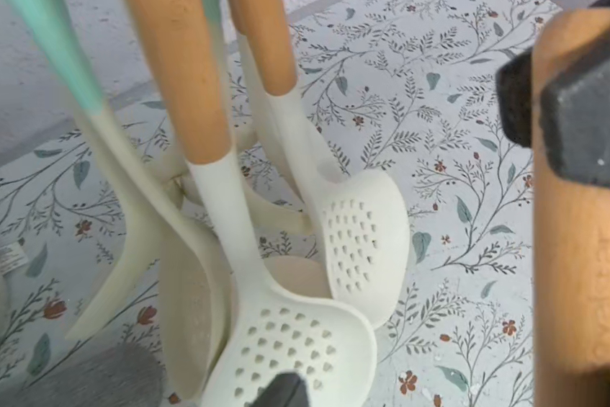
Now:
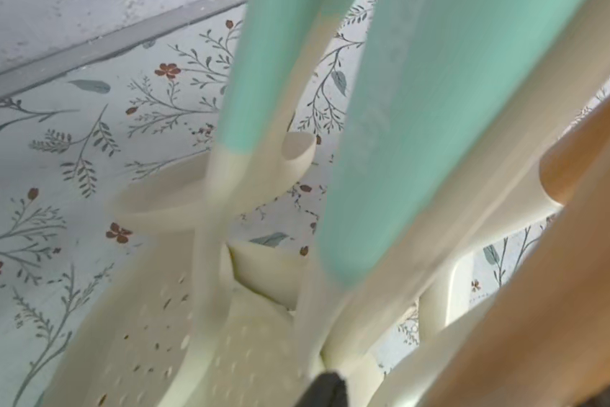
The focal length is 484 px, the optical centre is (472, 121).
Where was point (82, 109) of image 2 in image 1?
[149, 120]
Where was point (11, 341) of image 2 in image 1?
[91, 270]
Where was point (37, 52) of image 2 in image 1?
[126, 86]
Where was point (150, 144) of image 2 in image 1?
hidden
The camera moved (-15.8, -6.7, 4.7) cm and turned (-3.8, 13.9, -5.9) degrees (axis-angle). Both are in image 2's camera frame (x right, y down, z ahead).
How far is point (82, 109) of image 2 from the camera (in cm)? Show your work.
In image 1: (149, 120)
Lens distortion: small
With the camera's turn undone = (149, 120) rotated by (3.8, -13.9, 5.9) degrees = (-56, 35)
Disparity in x = -56 − 82 = -138 px
Pixels from centre = -56 − 472 = -528 px
Depth = (focal length × move right − pixels from centre × move ahead) ÷ disparity = (484 × (-15.8) − (-528) × 4.7) ÷ (-138) = (-7647.2 − (-2481.6)) ÷ (-138) = -5165.6 ÷ (-138) = 37.4 cm
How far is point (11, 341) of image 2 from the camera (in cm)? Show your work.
In image 1: (91, 270)
Lens distortion: small, but non-square pixels can throw off triangulation
Depth by eye ≈ 29.2 cm
